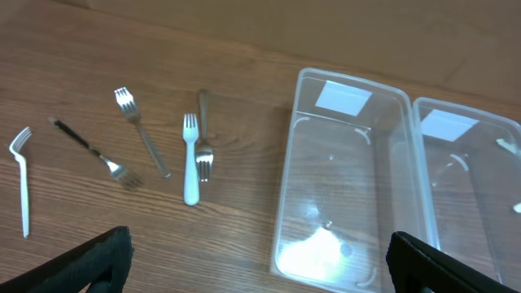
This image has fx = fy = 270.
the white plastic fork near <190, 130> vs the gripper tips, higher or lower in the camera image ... higher
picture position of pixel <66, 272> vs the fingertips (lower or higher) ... lower
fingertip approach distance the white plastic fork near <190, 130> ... 13.5 inches
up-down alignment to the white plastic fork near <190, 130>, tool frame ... 3.9 inches down
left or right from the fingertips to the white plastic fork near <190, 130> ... left
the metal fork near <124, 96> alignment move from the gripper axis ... 9.4 inches left, 1.9 inches down
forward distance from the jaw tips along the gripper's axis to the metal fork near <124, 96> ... 14.8 inches
